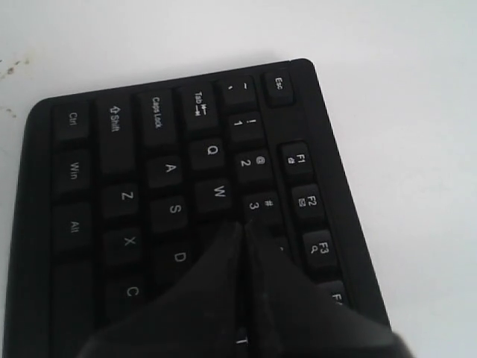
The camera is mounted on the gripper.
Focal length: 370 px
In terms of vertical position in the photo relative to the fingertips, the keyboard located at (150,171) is further up.
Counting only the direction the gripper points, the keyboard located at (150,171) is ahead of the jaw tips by 4.6 cm.
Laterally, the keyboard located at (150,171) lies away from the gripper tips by 3.9 cm left.
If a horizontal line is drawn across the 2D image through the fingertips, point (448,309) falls below it.
